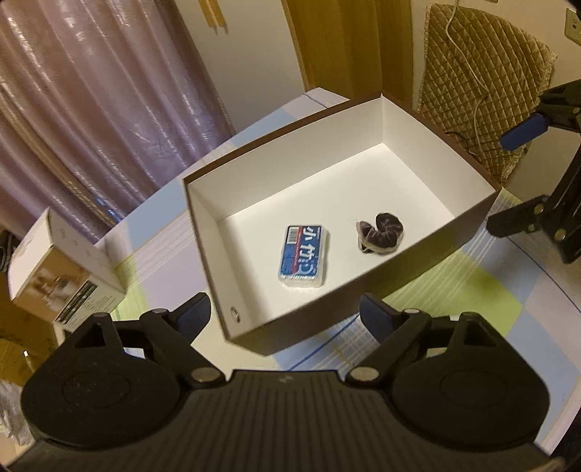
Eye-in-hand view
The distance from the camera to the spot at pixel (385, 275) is 0.251 meters.
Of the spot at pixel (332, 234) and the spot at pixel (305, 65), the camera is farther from the spot at pixel (305, 65).
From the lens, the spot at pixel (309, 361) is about 0.290 meters away.
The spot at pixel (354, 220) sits 0.373 meters from the camera.
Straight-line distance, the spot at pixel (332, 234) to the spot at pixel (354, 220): 0.037 meters.
